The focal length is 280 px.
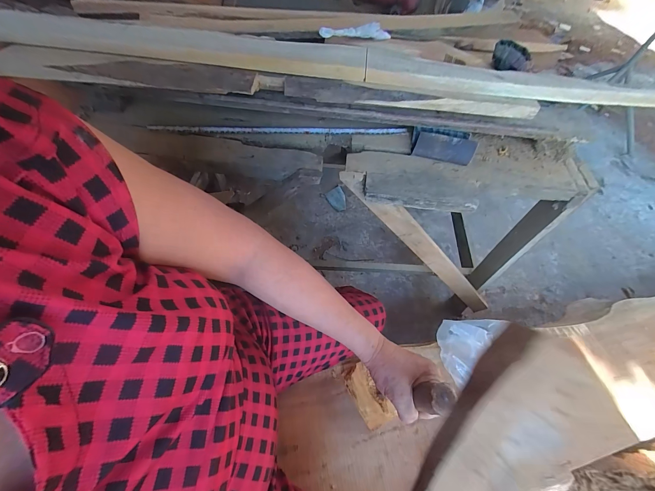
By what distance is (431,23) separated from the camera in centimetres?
54.6

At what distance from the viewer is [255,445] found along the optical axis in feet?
0.952

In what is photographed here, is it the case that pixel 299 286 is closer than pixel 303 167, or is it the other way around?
pixel 299 286

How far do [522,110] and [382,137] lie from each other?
22.6cm

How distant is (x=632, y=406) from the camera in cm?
62.5

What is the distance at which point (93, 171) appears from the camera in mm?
163

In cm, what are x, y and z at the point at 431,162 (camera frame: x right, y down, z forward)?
(19.1, -15.2, 51.8)

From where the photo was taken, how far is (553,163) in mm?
539

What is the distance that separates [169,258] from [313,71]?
1.202 feet

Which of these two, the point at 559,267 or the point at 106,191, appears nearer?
the point at 106,191

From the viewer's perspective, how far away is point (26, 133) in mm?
133

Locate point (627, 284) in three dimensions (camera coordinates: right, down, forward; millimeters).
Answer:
(1227, 161, 1156)

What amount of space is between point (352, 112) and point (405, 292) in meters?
0.756

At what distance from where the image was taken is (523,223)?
678 mm

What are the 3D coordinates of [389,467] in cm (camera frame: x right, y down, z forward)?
(10.3, 36.9, 46.9)

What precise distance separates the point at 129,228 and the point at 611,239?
1.826 meters

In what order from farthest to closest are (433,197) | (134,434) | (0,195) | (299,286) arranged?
(433,197) > (299,286) > (134,434) > (0,195)

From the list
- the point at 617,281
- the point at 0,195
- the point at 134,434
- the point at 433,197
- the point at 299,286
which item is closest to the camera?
the point at 0,195

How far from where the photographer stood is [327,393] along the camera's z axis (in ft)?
1.716

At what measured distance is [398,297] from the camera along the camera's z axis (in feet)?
3.447

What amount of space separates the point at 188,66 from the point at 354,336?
19.18 inches

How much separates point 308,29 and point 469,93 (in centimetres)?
31.6

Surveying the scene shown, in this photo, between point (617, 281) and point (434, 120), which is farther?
point (617, 281)
